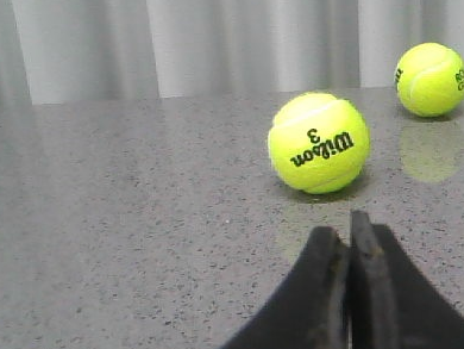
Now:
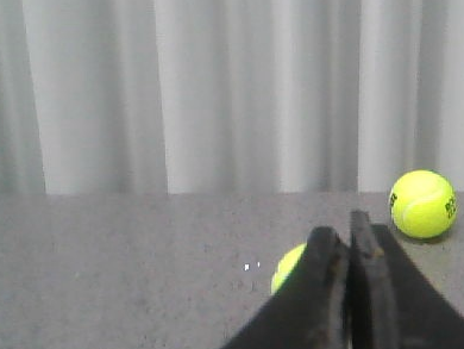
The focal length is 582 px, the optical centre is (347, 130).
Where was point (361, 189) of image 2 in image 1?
[364, 84]
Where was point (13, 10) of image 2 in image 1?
out of view
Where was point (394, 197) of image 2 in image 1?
[399, 71]
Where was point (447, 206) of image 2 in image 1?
[457, 77]
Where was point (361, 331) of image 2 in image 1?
on the gripper
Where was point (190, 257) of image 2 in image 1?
[184, 143]
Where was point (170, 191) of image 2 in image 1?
[162, 94]
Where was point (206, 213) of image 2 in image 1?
[200, 111]
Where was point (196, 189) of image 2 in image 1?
[190, 94]
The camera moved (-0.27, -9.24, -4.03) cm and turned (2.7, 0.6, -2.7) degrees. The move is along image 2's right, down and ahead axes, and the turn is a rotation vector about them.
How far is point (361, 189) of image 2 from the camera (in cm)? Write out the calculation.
In image 1: (364, 84)
Lens distortion: small
With the camera's turn undone = (364, 84) rotated by (-2.7, -0.6, 2.7) degrees = (359, 112)
Shift in y = 112 - 189 = -77 px
Pixels from centre = 112 - 130 = -18 px
Depth = (focal length · move down - pixels from centre · move ahead) / shift = (582 · (-9.24) - (-18) · (-4.03)) / (-77) = (-5377.68 - 72.54) / (-77) = -5450.22 / (-77) = 70.8 cm
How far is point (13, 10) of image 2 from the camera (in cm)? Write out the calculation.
In image 1: out of view, so can't triangulate
Depth ≈ 65.2 cm
